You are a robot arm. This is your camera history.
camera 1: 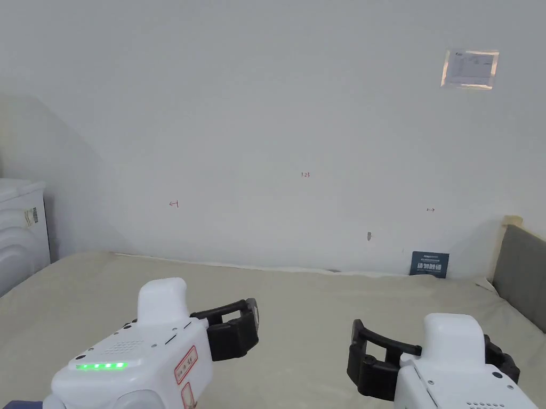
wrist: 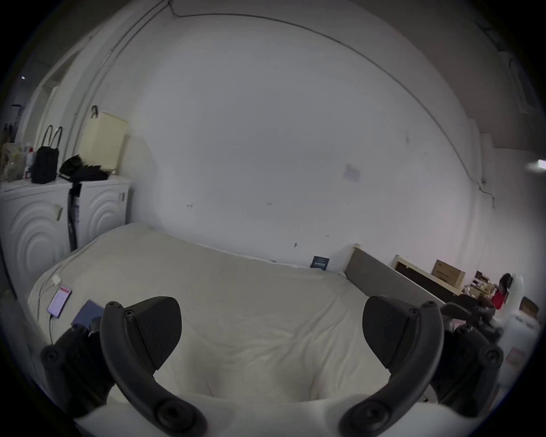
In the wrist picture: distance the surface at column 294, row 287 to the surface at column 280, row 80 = 1.73m
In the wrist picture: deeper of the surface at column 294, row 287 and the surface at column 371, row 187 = the surface at column 371, row 187
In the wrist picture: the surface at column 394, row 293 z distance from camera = 0.83m
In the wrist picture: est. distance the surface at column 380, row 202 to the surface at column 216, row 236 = 1.70m
